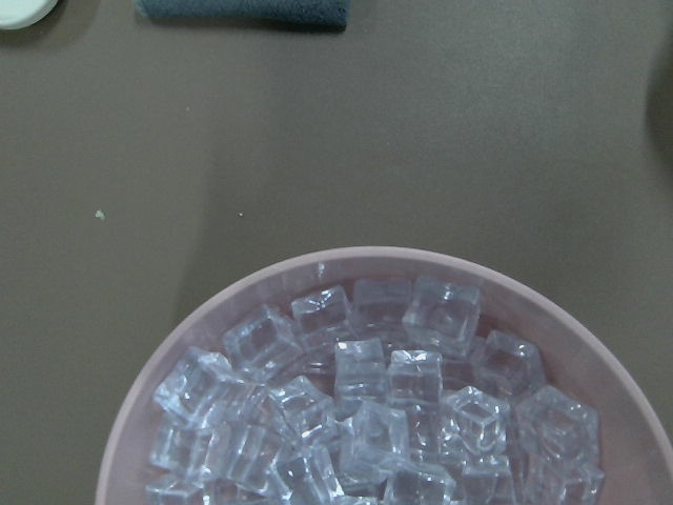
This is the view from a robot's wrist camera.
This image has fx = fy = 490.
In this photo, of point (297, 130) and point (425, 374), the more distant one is point (297, 130).
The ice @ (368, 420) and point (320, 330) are 4.6 cm apart.
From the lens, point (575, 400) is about 17.7 cm away.
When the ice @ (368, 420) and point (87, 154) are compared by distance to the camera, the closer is the ice @ (368, 420).
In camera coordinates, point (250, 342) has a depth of 19.4 cm.
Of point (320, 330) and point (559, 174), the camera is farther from point (559, 174).
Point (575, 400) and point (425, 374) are 5.7 cm apart.
